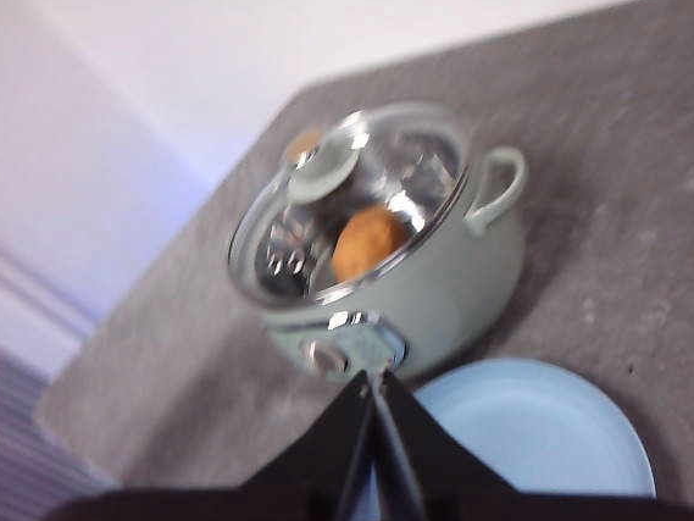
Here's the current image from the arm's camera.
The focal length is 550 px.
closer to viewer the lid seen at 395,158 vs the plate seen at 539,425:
The plate
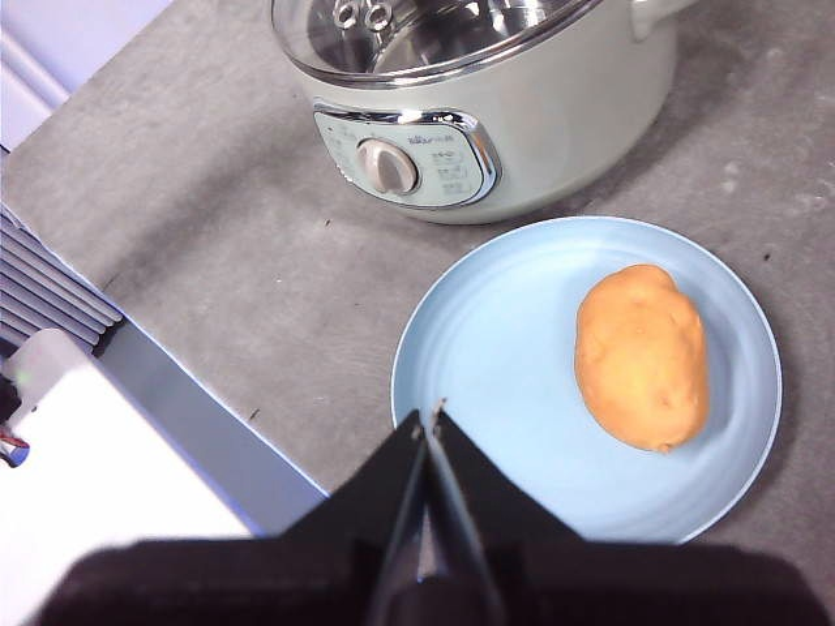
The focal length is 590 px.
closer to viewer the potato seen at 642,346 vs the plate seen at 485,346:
The potato
